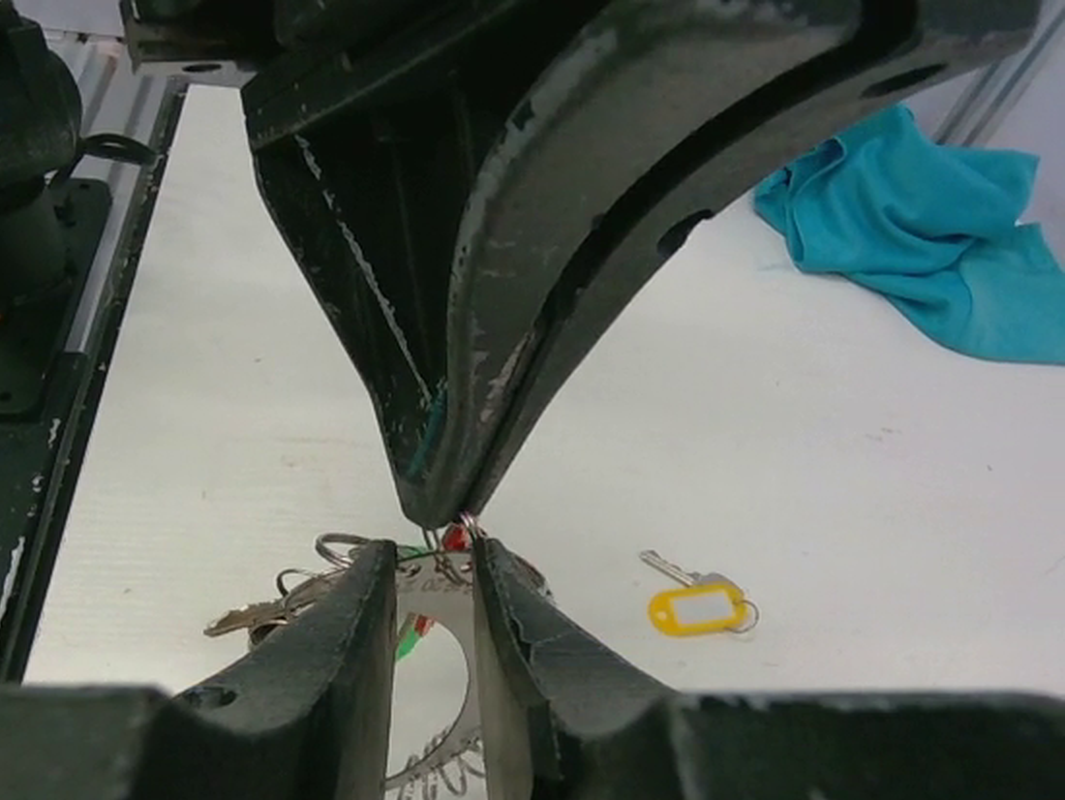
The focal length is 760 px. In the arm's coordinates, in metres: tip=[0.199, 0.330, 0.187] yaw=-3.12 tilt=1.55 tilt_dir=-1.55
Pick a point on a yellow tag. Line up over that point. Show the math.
Yellow tag: at (705, 609)
Going straight down, the gripper lands at: (435, 552)
Gap right in the picture ≈ 0.157 m
Gap up in the picture ≈ 0.089 m (as if seen from straight overhead; perspective puts the point's pixel below the landing spot)
Picture right, in the arm's axes = (cos(yaw), sin(yaw)) = (cos(-3.12), sin(-3.12)) = (-1.000, -0.022)
Picture up, in the arm's axes = (-sin(yaw), cos(yaw)) = (0.022, -1.000)
Move = gap right × picture right + gap up × picture up = 0.157 × (-1.000, -0.022) + 0.089 × (0.022, -1.000) = (-0.155, -0.092) m
Target = tip + move = (0.199, 0.330) + (-0.155, -0.092) = (0.044, 0.238) m
Distance to move = √((-0.155)² + (-0.092)²) = 0.180 m
Lined up already (within 0.02 m)? 0.180 ≥ 0.02, so no
